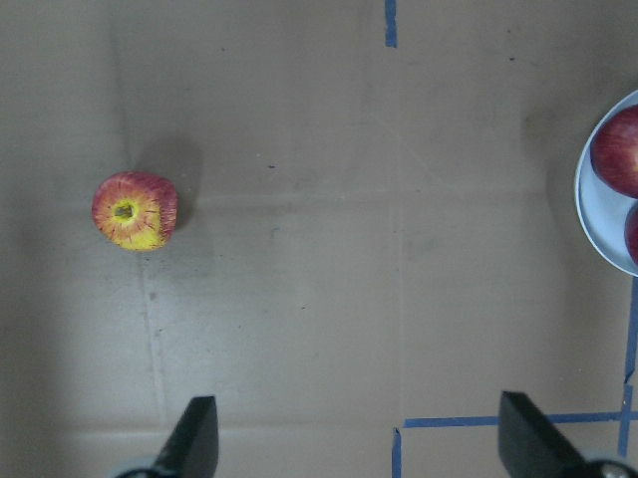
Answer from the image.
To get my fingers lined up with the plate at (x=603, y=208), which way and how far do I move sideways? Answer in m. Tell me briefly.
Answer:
It's 0.247 metres right.
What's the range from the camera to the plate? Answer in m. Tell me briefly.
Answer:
I'd say 0.426 metres.
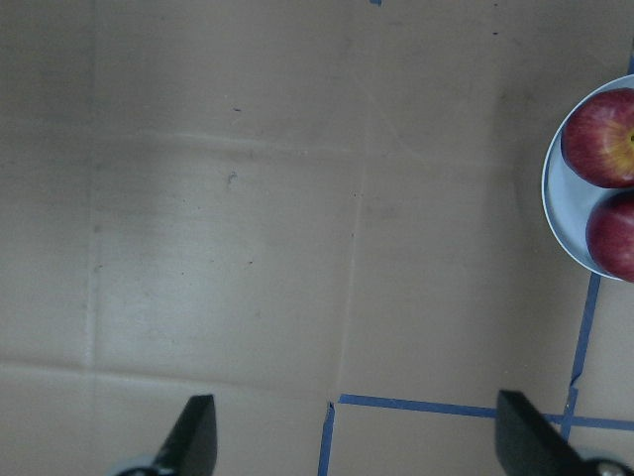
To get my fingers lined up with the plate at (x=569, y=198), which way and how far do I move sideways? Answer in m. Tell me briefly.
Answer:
It's 0.211 metres right.
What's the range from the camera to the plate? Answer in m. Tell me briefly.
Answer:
I'd say 0.413 metres.
